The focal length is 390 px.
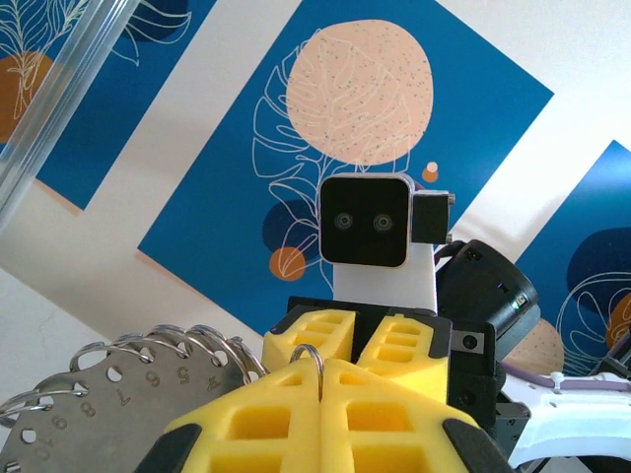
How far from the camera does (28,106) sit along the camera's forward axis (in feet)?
1.984

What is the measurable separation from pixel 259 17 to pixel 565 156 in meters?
0.549

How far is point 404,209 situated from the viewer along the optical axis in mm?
173

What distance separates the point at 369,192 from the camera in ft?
0.577

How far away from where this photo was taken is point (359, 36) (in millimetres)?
619

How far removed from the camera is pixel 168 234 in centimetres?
66.6

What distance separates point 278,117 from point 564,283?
1.847 ft

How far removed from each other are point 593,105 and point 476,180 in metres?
0.220

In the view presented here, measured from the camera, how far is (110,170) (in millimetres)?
654

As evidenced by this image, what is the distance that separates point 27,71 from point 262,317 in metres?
0.522

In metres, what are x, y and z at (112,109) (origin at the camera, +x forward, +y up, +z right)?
(0.641, 0.210, -0.339)

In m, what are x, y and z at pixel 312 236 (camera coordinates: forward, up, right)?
(0.662, 0.000, -0.007)

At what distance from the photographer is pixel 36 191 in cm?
66.1

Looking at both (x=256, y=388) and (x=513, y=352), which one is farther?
(x=513, y=352)

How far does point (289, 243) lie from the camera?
0.664m

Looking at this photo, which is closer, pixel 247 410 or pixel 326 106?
pixel 247 410

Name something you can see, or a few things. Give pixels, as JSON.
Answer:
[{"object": "flat grey perforated tag", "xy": [99, 409]}]

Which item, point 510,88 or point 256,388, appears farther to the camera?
point 510,88
